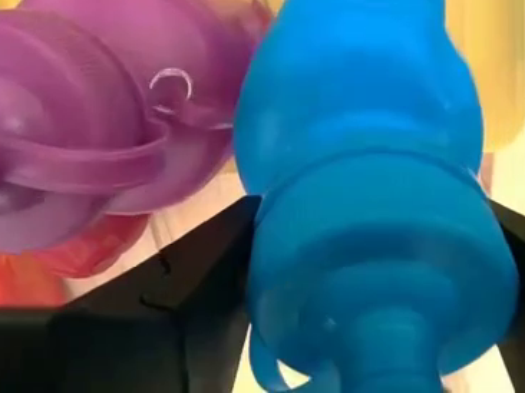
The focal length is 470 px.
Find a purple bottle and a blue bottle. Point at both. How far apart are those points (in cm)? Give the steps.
Purple bottle: at (48, 112), depth ≈ 8.4 cm
Blue bottle: at (382, 297), depth ≈ 6.9 cm
Offset in the image plane ≈ 6.4 cm
Depth offset = 8.4 - 6.9 = 1.5 cm
Total distance = sqrt(offset in the image plane^2 + depth offset^2) = sqrt(6.4^2 + 1.5^2) = 6.6 cm
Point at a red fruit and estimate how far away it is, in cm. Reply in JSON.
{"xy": [82, 257], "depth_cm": 23.0}
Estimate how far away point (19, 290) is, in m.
0.252
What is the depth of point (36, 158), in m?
0.081
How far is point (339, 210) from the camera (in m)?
0.072
